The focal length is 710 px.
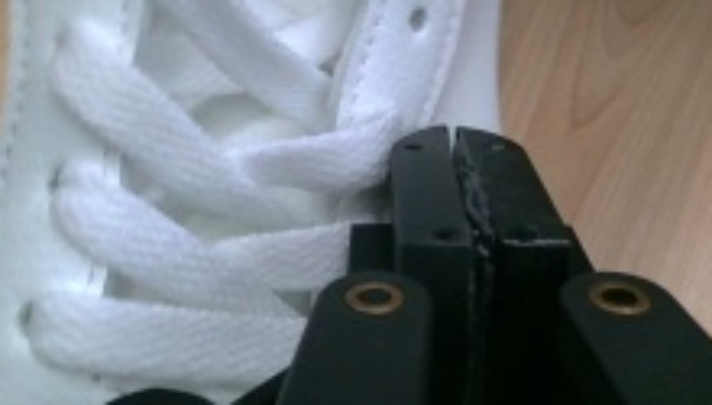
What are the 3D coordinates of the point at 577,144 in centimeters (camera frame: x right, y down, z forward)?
(6.3, -1.7, 19.6)

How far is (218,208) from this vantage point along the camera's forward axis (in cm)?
10.1

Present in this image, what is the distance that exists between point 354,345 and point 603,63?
0.172 metres

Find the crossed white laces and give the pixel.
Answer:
(182, 192)

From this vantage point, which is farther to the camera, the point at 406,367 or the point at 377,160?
the point at 377,160

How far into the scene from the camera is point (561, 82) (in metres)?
0.203

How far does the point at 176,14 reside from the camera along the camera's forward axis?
9.9 centimetres

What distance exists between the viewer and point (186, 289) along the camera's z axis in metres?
0.099

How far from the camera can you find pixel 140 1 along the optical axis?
0.324 ft

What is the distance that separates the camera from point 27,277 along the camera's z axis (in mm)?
98

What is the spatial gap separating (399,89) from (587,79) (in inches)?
4.60

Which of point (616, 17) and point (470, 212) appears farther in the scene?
point (616, 17)

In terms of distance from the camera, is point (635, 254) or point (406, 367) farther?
point (635, 254)

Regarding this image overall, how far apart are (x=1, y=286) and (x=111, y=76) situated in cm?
3.3

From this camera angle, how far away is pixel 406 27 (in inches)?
4.22

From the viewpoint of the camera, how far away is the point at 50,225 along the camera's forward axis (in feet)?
0.322

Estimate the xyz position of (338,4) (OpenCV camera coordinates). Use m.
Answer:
(-0.003, -0.030, 0.106)

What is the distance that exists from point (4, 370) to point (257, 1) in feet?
0.206
